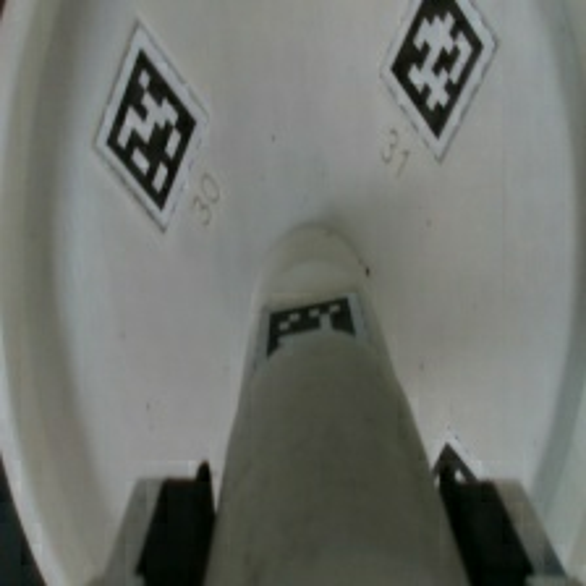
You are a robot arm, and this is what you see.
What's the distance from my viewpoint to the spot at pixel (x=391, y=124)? Around 12.8 cm.
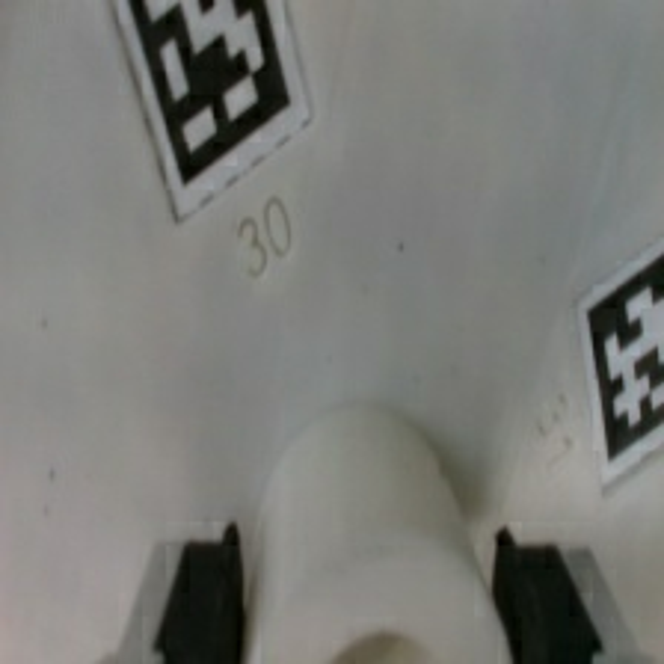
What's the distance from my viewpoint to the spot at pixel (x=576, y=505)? Around 9.5 cm.
